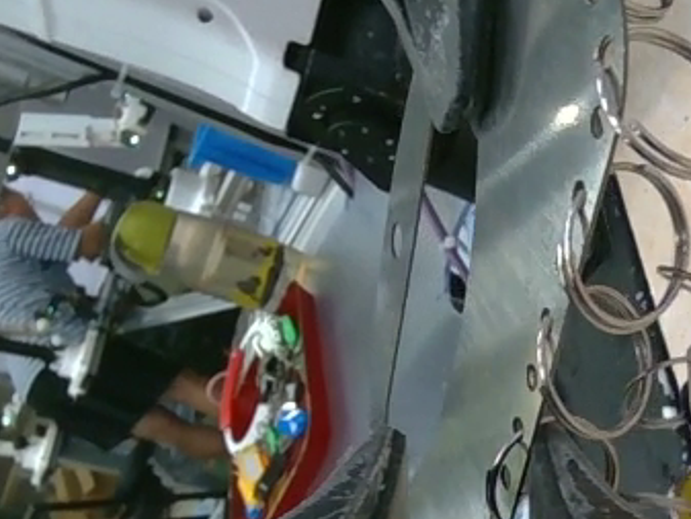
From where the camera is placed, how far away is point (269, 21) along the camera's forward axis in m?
0.42

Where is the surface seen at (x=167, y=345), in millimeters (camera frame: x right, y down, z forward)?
(-568, 288, 3031)

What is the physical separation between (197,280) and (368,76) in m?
0.50

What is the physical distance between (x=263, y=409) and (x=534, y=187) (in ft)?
2.36

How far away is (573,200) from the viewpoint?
4.60 inches

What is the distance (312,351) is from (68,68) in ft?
1.03

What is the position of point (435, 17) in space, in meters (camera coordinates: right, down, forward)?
(0.016, -0.040, 0.151)

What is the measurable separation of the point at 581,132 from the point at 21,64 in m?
0.77

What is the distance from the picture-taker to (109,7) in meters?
0.41

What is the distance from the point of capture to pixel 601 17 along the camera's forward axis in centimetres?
11.2

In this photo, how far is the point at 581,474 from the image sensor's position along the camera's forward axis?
0.11 metres

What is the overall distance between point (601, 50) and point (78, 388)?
301.8 centimetres

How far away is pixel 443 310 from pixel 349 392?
15.3cm

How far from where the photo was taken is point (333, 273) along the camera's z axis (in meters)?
0.83

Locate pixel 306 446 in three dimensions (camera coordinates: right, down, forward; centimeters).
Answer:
(-2.8, 14.4, 69.0)

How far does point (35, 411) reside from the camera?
306.3cm

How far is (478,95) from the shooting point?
145 millimetres

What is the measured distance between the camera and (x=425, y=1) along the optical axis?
0.507ft
